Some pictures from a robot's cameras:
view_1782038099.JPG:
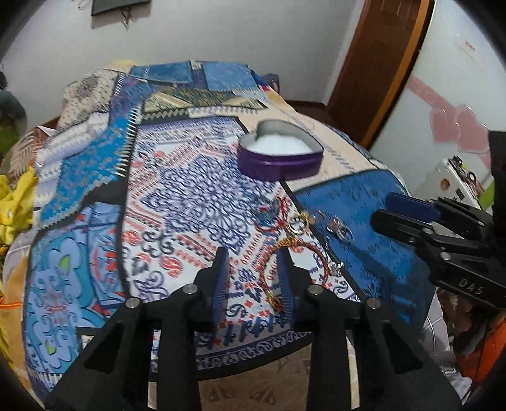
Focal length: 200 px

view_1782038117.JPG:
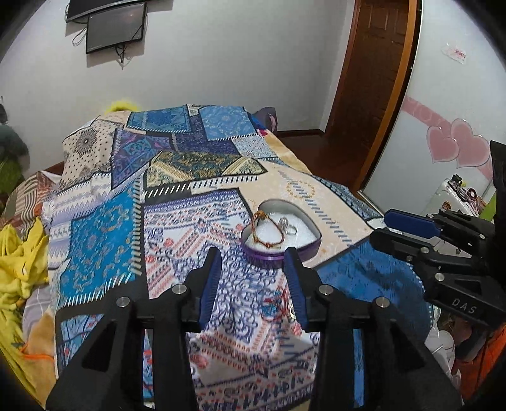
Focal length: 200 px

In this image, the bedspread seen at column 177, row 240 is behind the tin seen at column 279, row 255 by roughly 3.8 cm.
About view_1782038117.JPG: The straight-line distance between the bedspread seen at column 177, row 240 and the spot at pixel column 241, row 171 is 19.4 cm.
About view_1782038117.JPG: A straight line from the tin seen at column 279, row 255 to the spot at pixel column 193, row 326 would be 16.4 cm long.
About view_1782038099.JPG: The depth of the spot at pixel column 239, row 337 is 9.9 cm.
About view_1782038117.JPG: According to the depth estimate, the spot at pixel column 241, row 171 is 38.5 cm from the camera.
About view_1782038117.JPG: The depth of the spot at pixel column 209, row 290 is 8.8 cm.
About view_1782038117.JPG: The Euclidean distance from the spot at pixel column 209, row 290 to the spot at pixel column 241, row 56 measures 160.9 cm.
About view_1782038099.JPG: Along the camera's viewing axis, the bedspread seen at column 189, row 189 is 19.7 cm out.
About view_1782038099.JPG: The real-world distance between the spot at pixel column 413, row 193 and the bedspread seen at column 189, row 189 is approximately 125.7 cm.
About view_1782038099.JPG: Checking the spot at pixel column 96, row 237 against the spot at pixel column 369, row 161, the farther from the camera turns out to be the spot at pixel column 369, row 161.
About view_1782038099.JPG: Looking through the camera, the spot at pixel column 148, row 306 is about 6.5 cm away.
